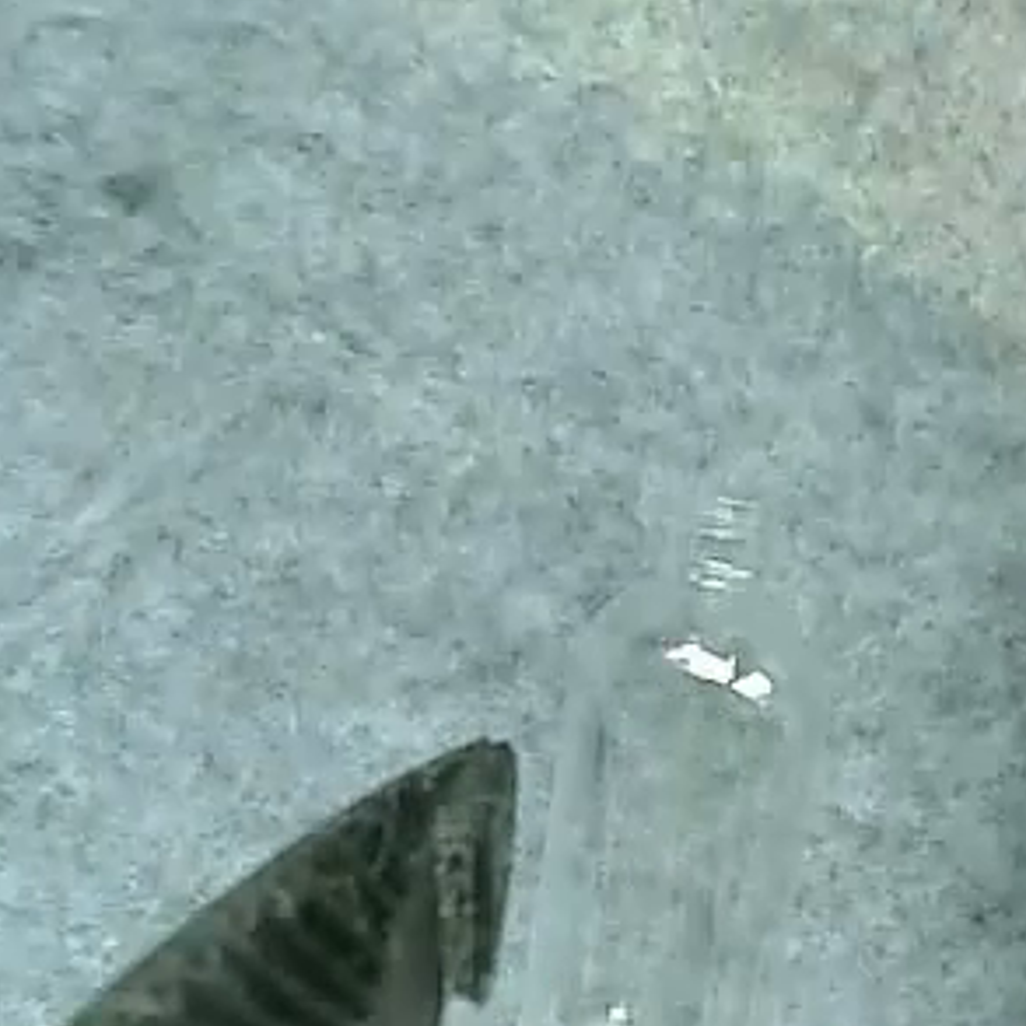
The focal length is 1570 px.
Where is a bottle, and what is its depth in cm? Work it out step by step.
Position in the image: (688, 758)
Endpoints: (549, 830), (795, 867)
Apparent size = √((795 - 549)² + (867 - 830)²) = 249 px
True size ≈ 4.5 cm
Depth = focal length × true size / apparent size = 1570 × 4.5 / 249 = 28.4 cm
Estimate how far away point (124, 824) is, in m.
0.27
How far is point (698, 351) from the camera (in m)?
0.28
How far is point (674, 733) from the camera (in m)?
0.28
